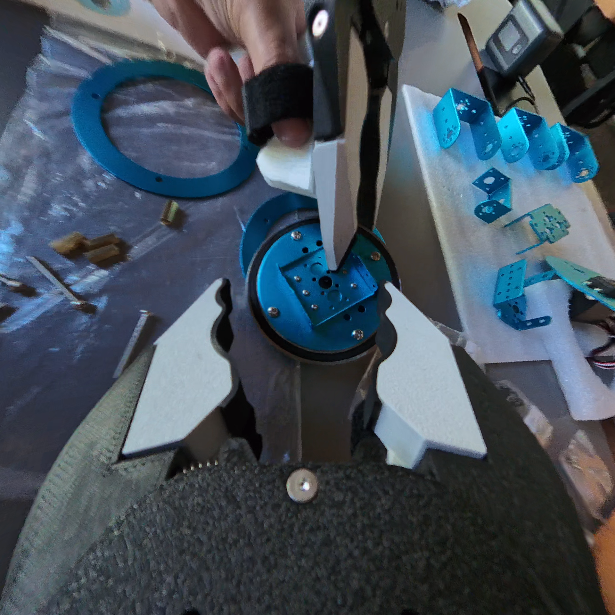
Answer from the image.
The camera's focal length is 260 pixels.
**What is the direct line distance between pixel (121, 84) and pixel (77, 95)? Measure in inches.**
1.2 inches.

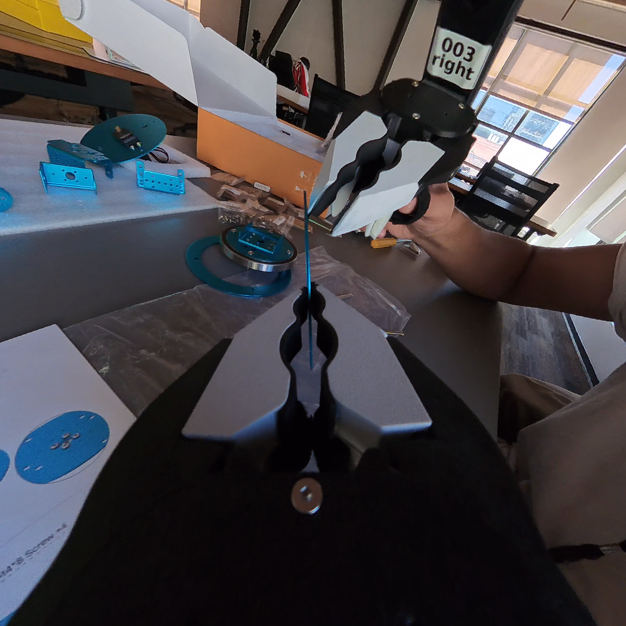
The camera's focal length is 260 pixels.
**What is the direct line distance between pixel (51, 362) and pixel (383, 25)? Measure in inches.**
291.1 inches.

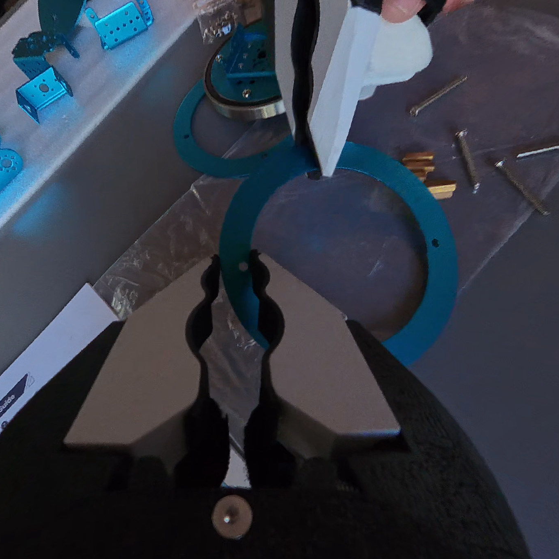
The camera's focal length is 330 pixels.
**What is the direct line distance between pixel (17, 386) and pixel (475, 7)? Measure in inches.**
15.7 inches.

